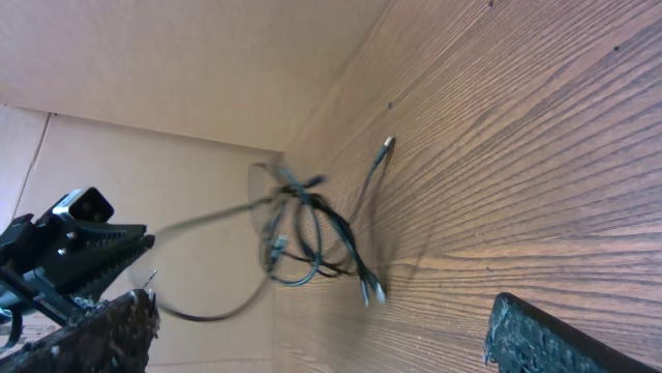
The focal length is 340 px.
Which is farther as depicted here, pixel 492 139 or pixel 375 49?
pixel 375 49

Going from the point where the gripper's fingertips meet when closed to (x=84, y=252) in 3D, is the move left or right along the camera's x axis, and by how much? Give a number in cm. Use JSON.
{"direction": "left", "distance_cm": 21.2}

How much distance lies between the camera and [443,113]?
36.0cm

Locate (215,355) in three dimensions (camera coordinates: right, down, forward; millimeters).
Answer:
(-304, 462, 903)

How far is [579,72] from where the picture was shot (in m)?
0.23

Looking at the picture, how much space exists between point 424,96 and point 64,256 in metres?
0.39

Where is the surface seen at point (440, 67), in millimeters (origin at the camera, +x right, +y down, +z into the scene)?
(124, -129, 371)

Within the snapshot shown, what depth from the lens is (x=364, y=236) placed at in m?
0.50

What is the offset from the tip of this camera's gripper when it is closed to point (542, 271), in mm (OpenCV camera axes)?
(155, 28, 145)

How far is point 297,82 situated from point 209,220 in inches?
20.98

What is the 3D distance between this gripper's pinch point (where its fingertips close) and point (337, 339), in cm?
51.0

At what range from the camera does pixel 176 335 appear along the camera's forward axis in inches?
35.00

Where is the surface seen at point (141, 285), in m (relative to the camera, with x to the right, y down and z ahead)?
(-0.506, 0.272, 0.902)

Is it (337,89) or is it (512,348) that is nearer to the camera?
(512,348)

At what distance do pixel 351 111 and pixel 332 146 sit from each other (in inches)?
3.78

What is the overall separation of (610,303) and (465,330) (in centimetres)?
12.6

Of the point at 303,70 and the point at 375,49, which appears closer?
the point at 375,49

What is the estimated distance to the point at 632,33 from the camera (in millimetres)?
202

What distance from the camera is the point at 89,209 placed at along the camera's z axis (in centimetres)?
36.2

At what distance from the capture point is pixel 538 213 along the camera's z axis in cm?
24.7

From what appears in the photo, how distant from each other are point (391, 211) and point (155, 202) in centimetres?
80.1

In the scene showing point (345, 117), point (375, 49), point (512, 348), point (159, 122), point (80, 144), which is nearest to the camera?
point (512, 348)

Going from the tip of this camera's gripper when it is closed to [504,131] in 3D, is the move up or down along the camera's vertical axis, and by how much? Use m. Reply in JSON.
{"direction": "up", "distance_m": 0.080}

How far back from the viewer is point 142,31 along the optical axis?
1.883ft

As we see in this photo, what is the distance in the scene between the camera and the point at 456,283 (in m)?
0.32

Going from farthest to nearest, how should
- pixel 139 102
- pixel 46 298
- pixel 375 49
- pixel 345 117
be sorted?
pixel 139 102
pixel 345 117
pixel 375 49
pixel 46 298

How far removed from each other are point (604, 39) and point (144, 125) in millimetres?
985
